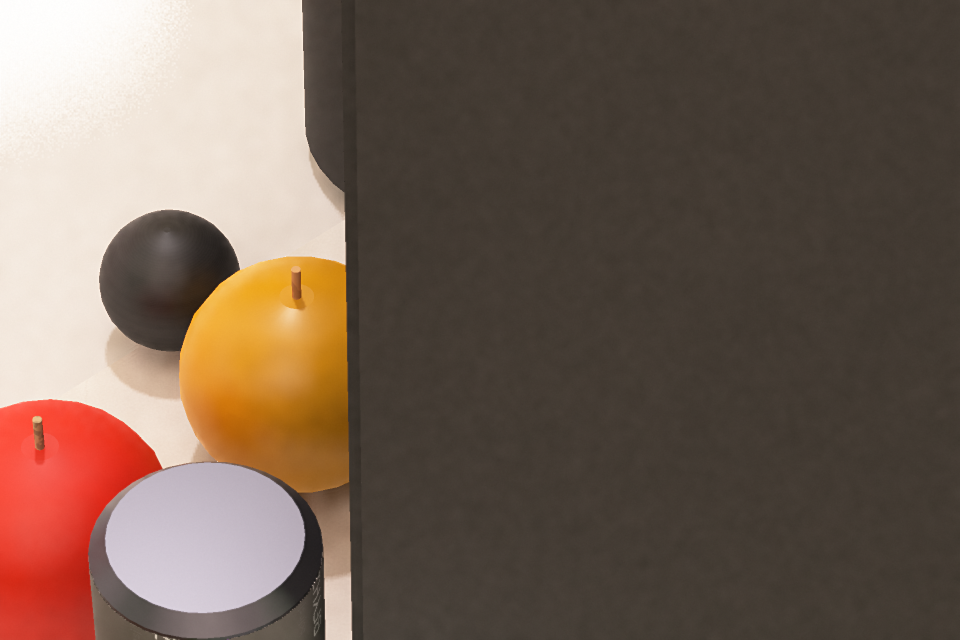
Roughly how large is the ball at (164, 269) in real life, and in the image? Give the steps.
Physical size ≈ 3.9 cm
Edges: (120, 330), (202, 218)
Apparent size = √((202 - 120)² + (330 - 218)²) = 139 px
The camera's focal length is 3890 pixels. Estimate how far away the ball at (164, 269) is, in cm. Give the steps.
Distance = focal length · physical size / apparent size = 3890 · 3.9 / 139 = 109.1 cm
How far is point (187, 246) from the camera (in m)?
1.078
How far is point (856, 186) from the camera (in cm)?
73.6
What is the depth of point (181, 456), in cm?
107.5
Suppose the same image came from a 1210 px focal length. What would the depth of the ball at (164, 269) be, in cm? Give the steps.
Distance = focal length · physical size / apparent size = 1210 · 3.9 / 139 = 33.9 cm
